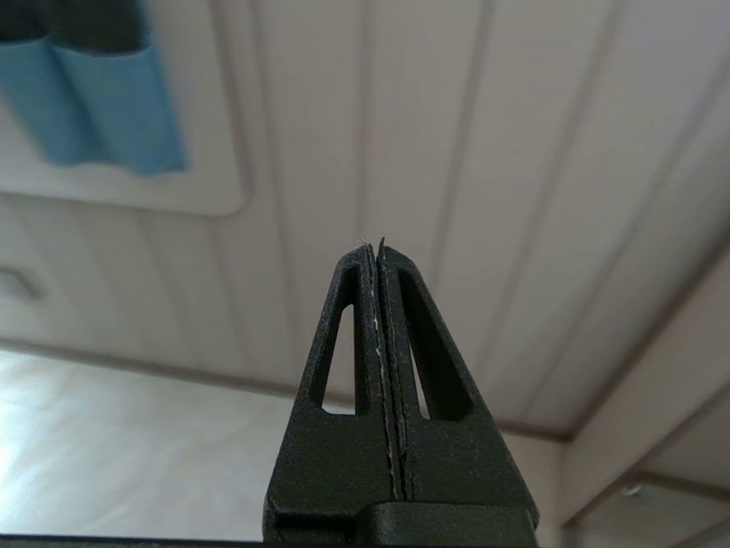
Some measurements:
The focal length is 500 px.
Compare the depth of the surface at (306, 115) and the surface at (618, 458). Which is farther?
The surface at (618, 458).
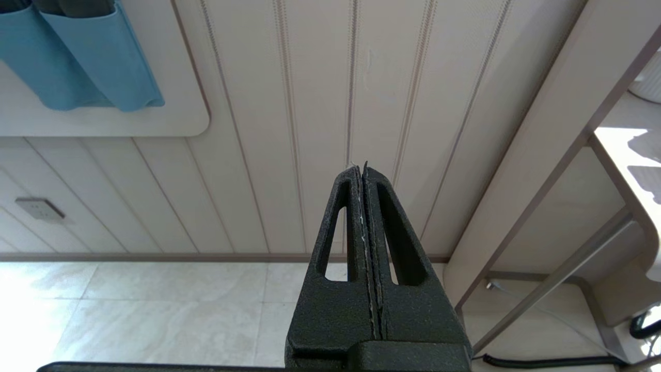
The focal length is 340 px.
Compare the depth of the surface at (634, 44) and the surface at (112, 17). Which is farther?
The surface at (112, 17).
